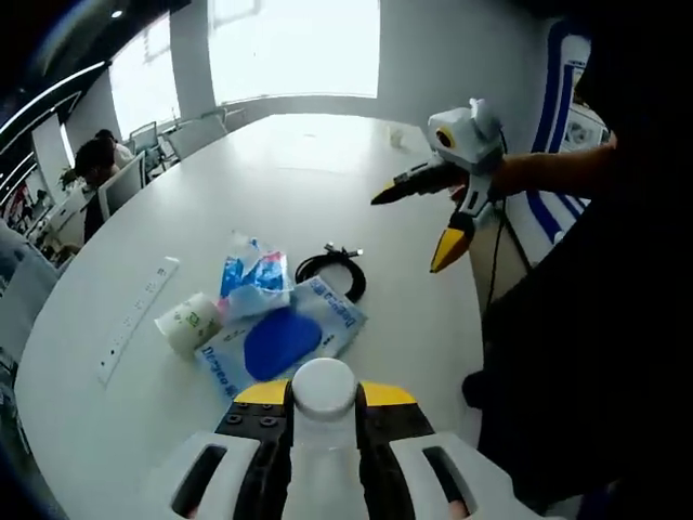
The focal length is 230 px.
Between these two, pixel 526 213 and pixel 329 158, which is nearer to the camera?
pixel 329 158

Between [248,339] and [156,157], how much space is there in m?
2.71

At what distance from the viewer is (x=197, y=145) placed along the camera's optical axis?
1103 mm

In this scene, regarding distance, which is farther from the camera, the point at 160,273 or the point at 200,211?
the point at 200,211

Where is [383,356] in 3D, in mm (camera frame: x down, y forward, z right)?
(117, 307, 65)

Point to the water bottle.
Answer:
[324,434]

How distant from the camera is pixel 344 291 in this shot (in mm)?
378

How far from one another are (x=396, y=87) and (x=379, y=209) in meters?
1.76

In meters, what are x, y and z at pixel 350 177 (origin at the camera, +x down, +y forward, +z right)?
(-0.285, 0.635, 0.036)

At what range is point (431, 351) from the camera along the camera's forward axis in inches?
12.07

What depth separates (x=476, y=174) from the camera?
20.9cm

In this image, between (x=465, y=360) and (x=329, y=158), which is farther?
(x=329, y=158)

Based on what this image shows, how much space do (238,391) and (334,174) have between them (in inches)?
23.87

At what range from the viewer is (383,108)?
165.1cm

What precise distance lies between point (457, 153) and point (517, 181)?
0.12 meters

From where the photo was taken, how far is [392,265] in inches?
16.26

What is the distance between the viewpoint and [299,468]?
20.6cm

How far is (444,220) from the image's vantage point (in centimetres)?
50.3
